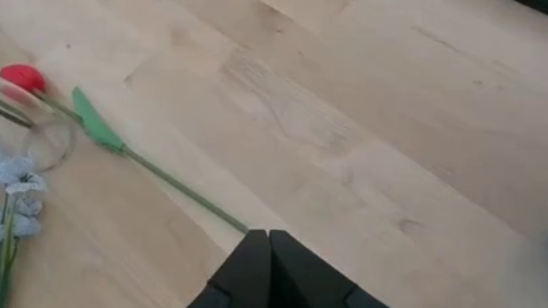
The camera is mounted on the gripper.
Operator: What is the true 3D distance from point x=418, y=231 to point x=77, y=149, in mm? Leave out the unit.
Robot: 287
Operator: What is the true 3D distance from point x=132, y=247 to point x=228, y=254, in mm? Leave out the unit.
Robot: 78
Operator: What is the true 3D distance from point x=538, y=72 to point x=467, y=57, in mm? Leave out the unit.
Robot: 49
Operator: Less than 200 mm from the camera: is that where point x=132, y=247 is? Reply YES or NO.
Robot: NO
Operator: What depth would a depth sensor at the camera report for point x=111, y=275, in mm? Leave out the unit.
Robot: 318
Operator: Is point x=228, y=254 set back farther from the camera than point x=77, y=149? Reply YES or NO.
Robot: NO
